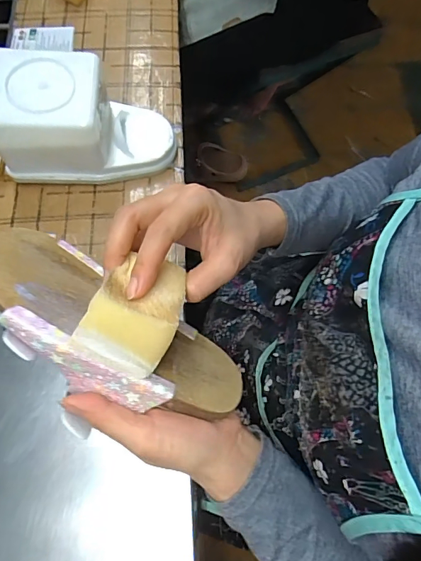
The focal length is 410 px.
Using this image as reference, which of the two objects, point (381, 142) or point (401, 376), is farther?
point (381, 142)

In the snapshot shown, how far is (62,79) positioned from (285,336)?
1.109 ft

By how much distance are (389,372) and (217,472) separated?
127mm

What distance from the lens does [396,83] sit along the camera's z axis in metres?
1.532

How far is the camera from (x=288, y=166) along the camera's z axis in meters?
1.391

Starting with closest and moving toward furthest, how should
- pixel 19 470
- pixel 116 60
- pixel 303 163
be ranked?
pixel 19 470
pixel 116 60
pixel 303 163

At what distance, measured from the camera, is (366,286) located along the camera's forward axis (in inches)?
9.69

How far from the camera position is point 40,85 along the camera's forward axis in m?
0.392

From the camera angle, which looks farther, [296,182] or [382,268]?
[296,182]

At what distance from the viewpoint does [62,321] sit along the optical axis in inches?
10.17

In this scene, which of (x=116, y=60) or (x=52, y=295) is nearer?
(x=52, y=295)

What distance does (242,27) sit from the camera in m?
0.753

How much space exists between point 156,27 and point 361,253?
492 mm

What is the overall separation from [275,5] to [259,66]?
6.47 inches

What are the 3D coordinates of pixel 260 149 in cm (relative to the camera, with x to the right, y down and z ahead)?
(17.4, -45.6, 139.1)

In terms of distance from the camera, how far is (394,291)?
0.234 m

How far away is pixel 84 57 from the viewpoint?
0.405m

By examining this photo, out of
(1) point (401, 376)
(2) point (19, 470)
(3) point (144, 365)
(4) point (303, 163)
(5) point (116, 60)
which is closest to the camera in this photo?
(1) point (401, 376)

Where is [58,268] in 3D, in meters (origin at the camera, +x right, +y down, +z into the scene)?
(-0.108, -0.009, 0.289)

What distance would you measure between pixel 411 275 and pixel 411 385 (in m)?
0.058

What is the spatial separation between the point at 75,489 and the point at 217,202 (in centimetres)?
30.4

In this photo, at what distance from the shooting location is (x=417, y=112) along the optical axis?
1.490 m

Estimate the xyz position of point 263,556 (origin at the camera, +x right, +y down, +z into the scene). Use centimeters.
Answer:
(3.7, 19.2, 29.4)
